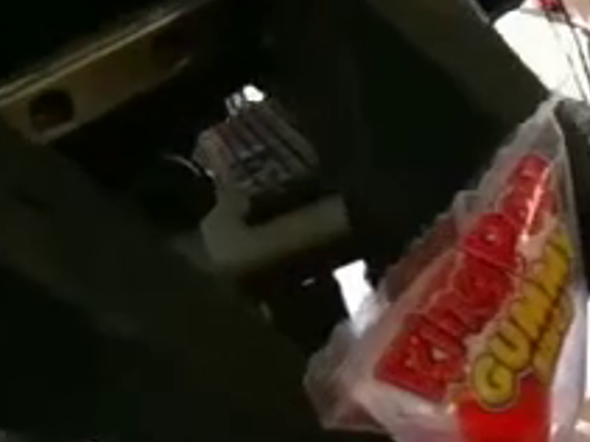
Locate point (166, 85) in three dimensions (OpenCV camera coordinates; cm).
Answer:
(-1.8, -2.0, 14.2)

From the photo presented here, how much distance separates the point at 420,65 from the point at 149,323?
4.6 centimetres

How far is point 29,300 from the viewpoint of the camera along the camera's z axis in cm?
9.8

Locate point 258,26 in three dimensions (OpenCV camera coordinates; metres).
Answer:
(-0.005, -0.029, 0.145)

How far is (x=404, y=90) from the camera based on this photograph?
0.116 metres

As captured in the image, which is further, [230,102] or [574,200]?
[230,102]

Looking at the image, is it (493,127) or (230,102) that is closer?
(493,127)

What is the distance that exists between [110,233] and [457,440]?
42 millimetres

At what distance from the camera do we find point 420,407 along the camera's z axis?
81 mm

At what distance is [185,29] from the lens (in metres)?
0.140

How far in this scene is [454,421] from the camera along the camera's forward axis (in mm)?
80

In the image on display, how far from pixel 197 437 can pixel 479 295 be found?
0.104ft

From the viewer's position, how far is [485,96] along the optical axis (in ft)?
0.347

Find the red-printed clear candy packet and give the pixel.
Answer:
(479,356)

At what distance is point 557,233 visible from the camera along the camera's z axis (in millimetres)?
91

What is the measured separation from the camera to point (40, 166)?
0.337ft
